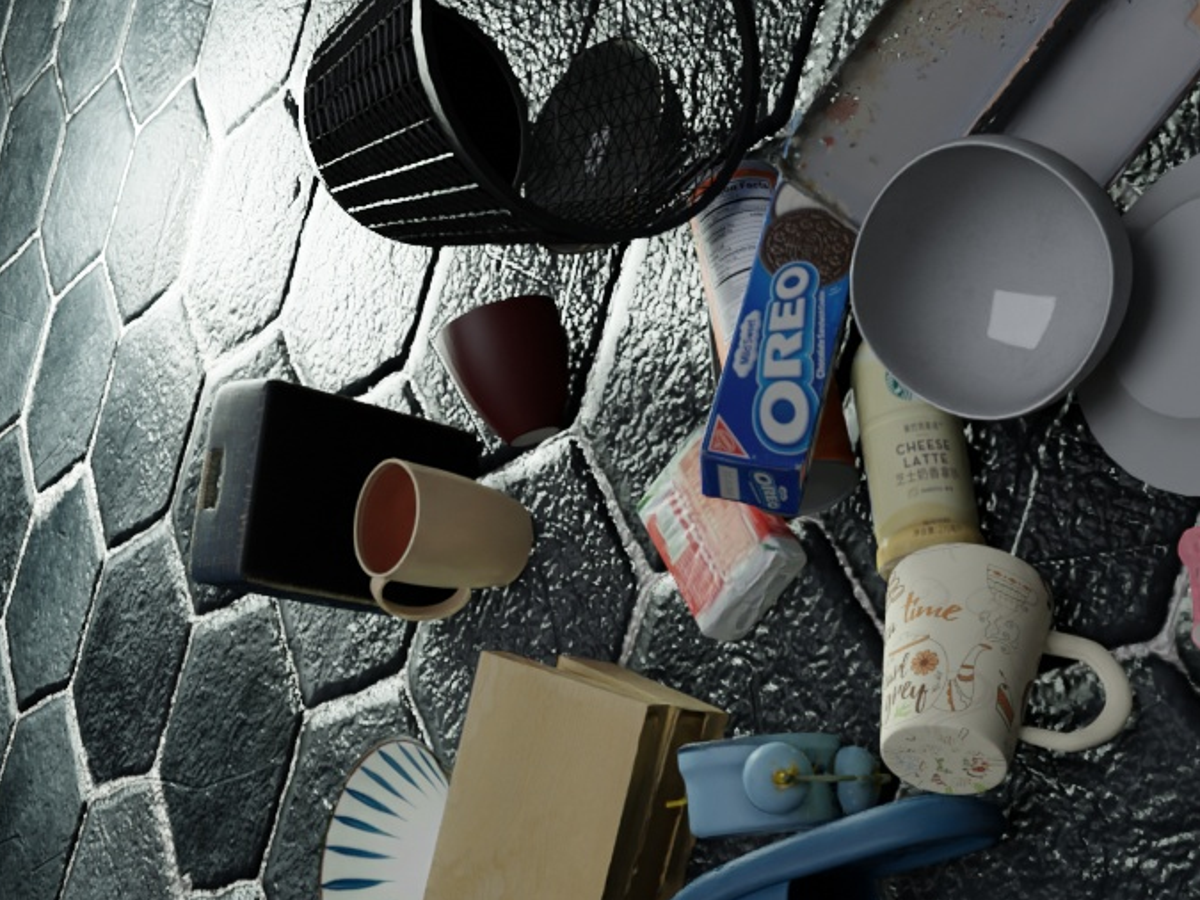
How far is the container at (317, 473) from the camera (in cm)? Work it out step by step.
Endpoints: (213, 402), (479, 473)
Actual span ≈ 19.8 cm
Span in pixels = √((479 - 213)² + (473 - 402)²) = 275 px
Focal length ≈ 1630 px
Distance from the camera = focal length · actual span / span in pixels = 1630 · 19.8 / 275 = 117.4 cm
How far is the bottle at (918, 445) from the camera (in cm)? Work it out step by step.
Endpoints: (864, 342), (902, 558)
Actual span ≈ 11.6 cm
Span in pixels = √((902 - 864)² + (558 - 342)²) = 219 px
Distance from the camera = focal length · actual span / span in pixels = 1630 · 11.6 / 219 = 86.3 cm
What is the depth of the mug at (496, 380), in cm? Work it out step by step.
Endpoints: (518, 296), (518, 448)
Actual span ≈ 10.7 cm
Span in pixels = 448 - 296 = 152 px
Distance from the camera = focal length · actual span / span in pixels = 1630 · 10.7 / 152 = 114.7 cm
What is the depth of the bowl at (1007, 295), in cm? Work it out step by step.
Endpoints: (989, 134), (989, 421)
Actual span ≈ 13.9 cm
Span in pixels = 421 - 134 = 287 px
Distance from the camera = focal length · actual span / span in pixels = 1630 · 13.9 / 287 = 78.9 cm
